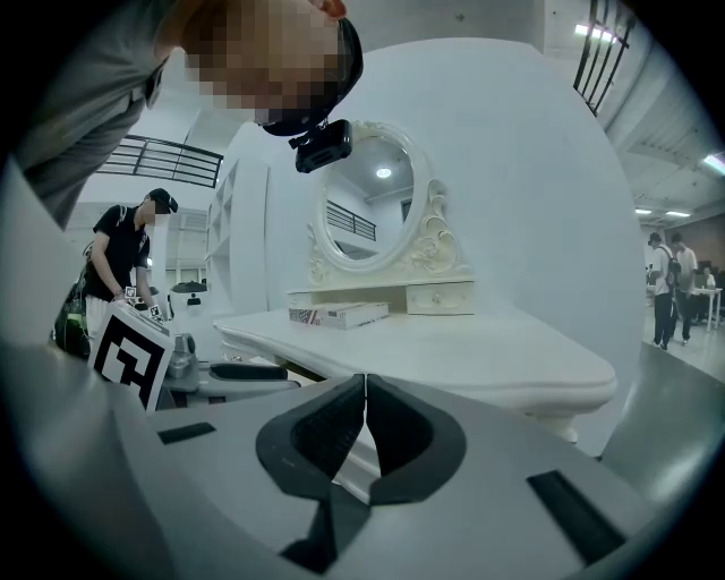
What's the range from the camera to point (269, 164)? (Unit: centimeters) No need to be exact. 109 cm.
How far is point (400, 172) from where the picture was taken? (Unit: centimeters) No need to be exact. 57 cm.
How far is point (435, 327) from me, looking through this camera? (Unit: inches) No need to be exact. 12 in.
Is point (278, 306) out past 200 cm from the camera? No.
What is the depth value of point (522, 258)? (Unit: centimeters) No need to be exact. 39 cm.
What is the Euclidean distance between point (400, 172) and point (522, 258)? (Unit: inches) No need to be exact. 20 in.
